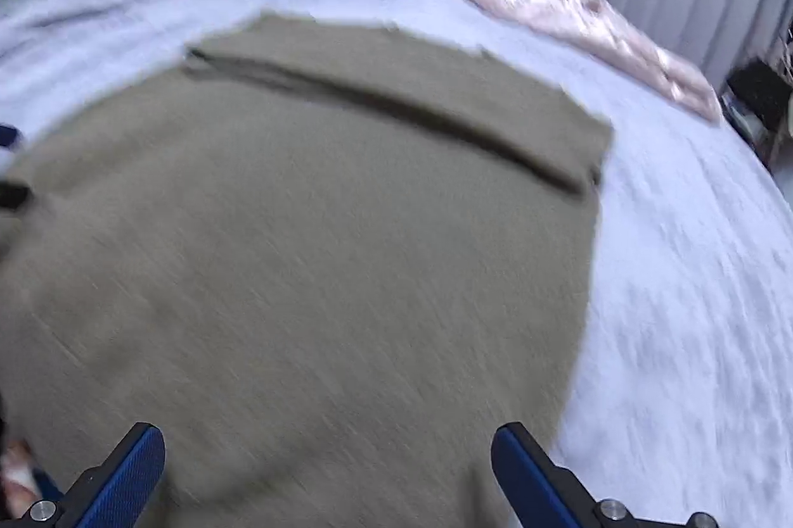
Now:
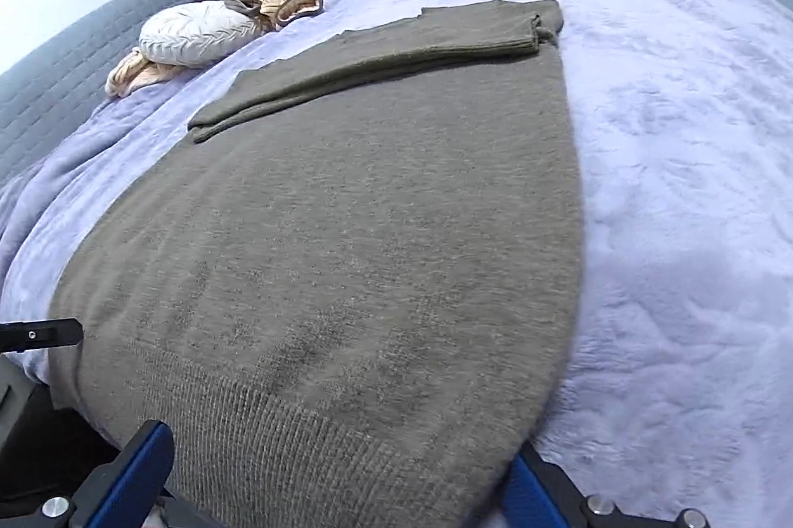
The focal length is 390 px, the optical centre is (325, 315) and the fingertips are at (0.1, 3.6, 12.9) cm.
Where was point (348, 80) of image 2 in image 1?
[380, 104]
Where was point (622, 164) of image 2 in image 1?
[606, 399]
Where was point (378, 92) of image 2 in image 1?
[407, 146]
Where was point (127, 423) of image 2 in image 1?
[31, 416]
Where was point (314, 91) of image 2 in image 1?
[339, 95]
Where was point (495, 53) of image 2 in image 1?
[541, 169]
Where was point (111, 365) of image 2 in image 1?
[19, 342]
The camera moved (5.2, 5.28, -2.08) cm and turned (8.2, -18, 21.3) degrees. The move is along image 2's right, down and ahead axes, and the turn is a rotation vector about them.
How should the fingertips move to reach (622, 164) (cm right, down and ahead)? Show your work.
Match in image 1: (606, 399)
Lens distortion: large, but it mostly cancels out here
Corrected for the turn = (606, 399) rotated by (-8.2, 18, -21.3) degrees = (901, 318)
Shift in x = 901 - 622 = 279 px
Pixels from centre = 901 - 325 = 576 px
Depth = (focal length * move right - pixels from centre * move ahead) / shift = (390 * 5.2 - 576 * (-2.08)) / 279 = (2028 - (-1198.08)) / 279 = 3226.08 / 279 = 11.6 cm
Right of the camera ~ 12.1 cm
Down from the camera ~ -6.2 cm
Offset = (right, down, depth) - fingertips = (12.1, -6.2, 11.6) - (0.1, 3.6, 12.9) = (12.0, -9.8, -1.3) cm
Between the fingers? no
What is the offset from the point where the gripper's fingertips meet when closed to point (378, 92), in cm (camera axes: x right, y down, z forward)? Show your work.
Match in image 1: (407, 146)
Lens distortion: large, but it mostly cancels out here
Corrected for the turn = (407, 146) rotated by (-8.2, 18, -21.3) degrees = (473, 154)
Shift in x = 473 - 378 = 95 px
Pixels from centre = 473 - 325 = 148 px
Depth = (focal length * move right - pixels from centre * move ahead) / shift = (390 * 5.2 - 148 * (-2.08)) / 95 = (2028 - (-307.84)) / 95 = 2335.84 / 95 = 24.6 cm
Right of the camera ~ 3.8 cm
Down from the camera ~ -16.1 cm
Offset = (right, down, depth) - fingertips = (3.8, -16.1, 24.6) - (0.1, 3.6, 12.9) = (3.7, -19.7, 11.7) cm
Between the fingers? no
